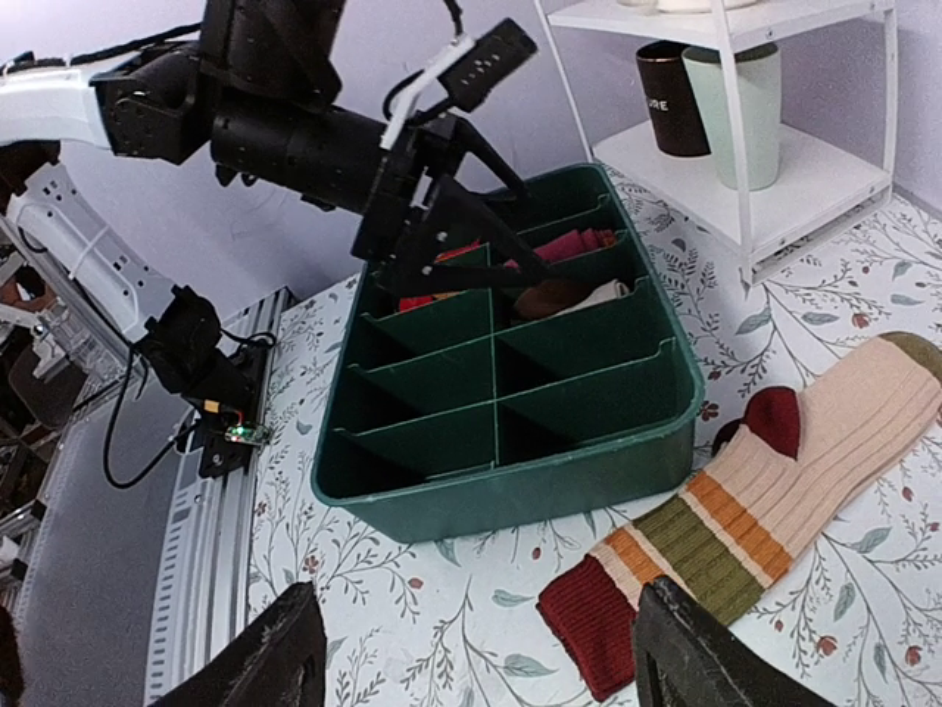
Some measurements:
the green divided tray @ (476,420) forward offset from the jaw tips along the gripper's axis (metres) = 0.208
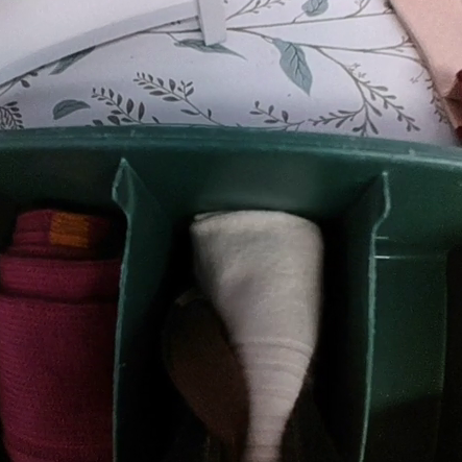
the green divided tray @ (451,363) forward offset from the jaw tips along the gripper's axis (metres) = 0.025
